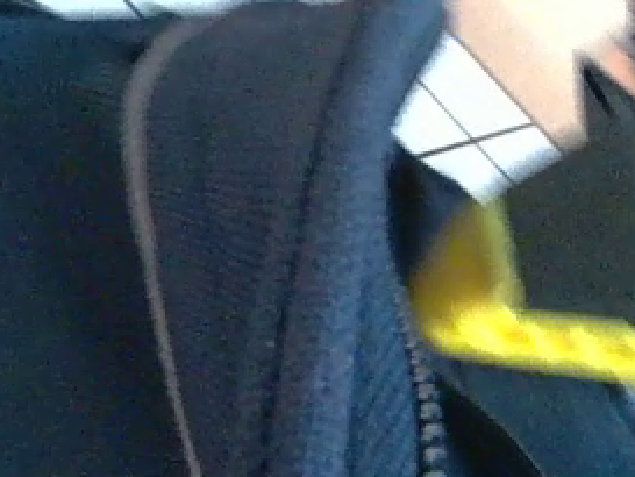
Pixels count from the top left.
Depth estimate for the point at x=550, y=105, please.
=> 0.736 m
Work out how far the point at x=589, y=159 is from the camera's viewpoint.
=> 0.216 m
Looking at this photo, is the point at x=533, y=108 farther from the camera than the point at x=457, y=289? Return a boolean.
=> True
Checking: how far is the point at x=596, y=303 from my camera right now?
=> 0.193 m
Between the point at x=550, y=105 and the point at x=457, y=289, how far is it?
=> 0.555 m
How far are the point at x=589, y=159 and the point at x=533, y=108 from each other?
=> 0.525 m
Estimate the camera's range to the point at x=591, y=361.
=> 0.209 m
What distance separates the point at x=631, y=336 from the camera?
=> 0.193 m
